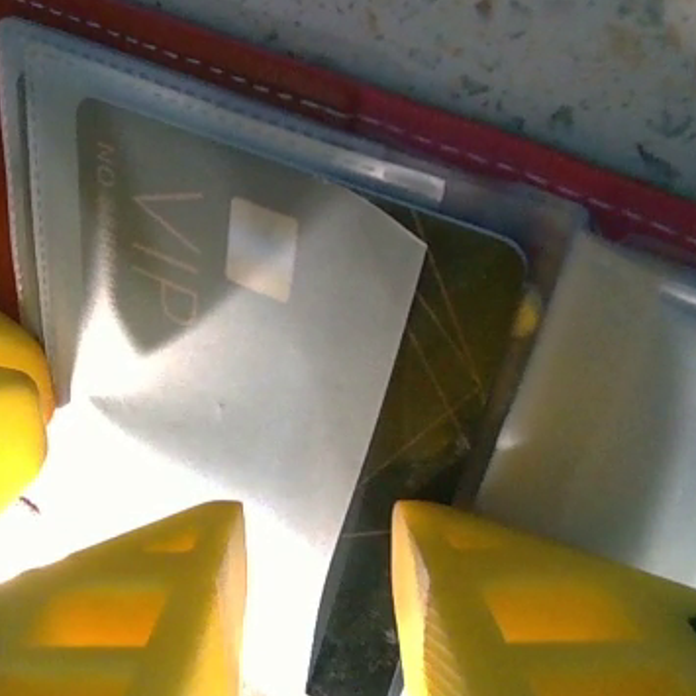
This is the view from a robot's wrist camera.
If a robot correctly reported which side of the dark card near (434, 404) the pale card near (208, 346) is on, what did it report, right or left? left
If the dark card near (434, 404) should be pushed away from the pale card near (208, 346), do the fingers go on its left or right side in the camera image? left
